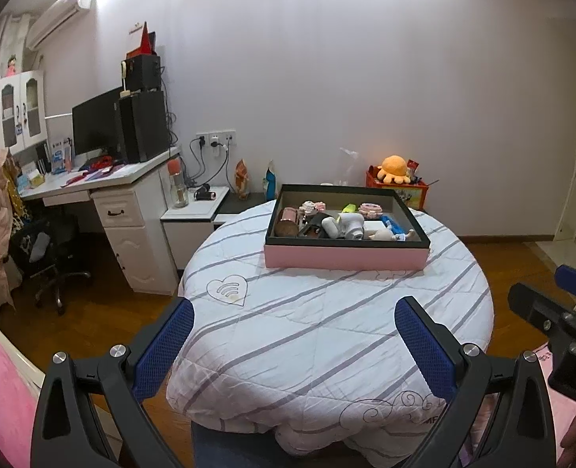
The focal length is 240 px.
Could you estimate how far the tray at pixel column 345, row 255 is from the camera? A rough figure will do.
39 centimeters or so.

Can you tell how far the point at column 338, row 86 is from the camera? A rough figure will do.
Looks like 115 centimeters.

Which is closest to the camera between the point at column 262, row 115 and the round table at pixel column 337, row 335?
That's the round table at pixel column 337, row 335.

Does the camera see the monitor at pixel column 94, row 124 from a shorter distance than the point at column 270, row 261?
No.

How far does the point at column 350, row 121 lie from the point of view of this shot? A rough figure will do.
It's roughly 124 centimeters from the lens.

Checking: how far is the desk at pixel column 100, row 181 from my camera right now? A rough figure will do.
The depth is 88 centimeters.

